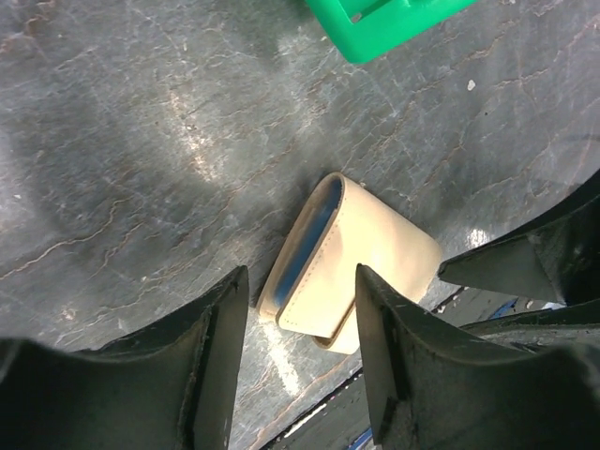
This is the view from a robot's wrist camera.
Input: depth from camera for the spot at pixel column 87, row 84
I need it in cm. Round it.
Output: 11 cm.
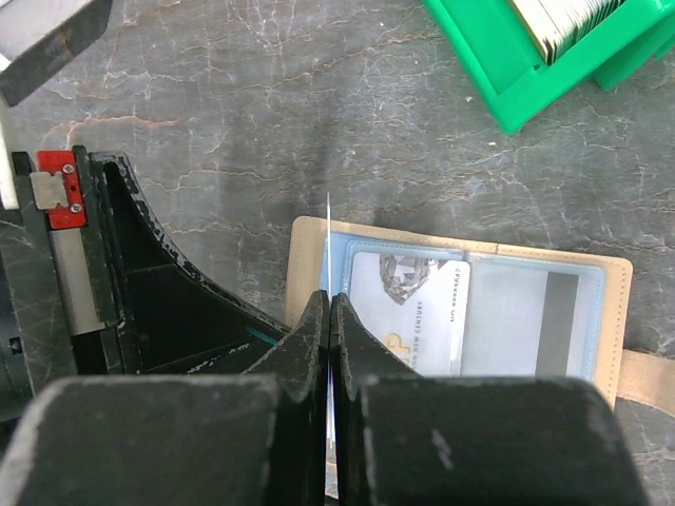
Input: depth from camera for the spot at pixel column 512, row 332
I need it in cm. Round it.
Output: 20 cm.
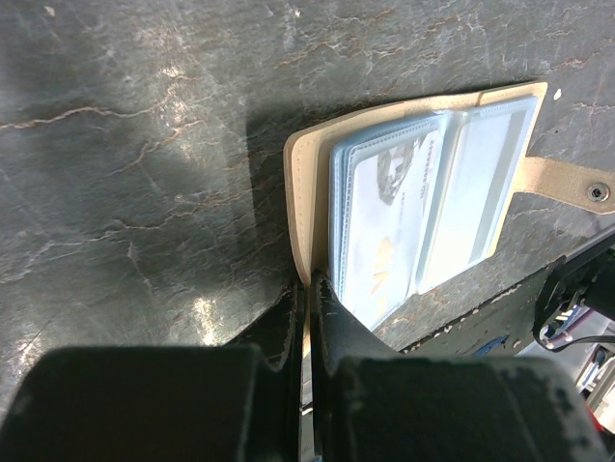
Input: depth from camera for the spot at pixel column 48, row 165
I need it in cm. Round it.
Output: 9 cm.
